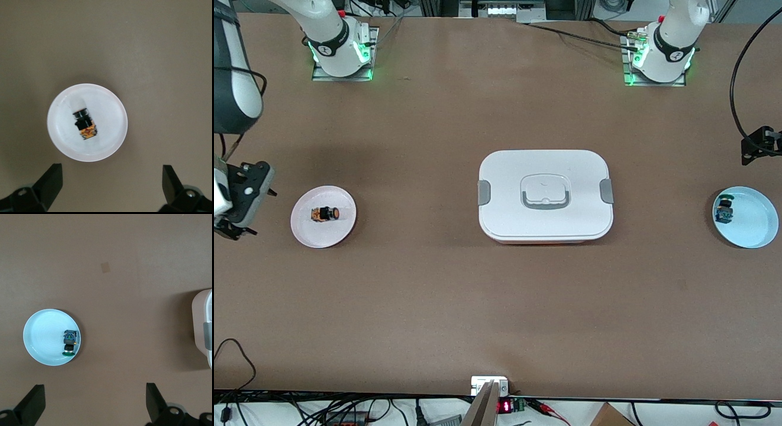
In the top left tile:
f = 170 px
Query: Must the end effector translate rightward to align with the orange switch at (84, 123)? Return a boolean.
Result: false
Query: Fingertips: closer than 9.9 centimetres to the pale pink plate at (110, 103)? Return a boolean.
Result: false
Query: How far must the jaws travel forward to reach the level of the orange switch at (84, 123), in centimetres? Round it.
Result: 22
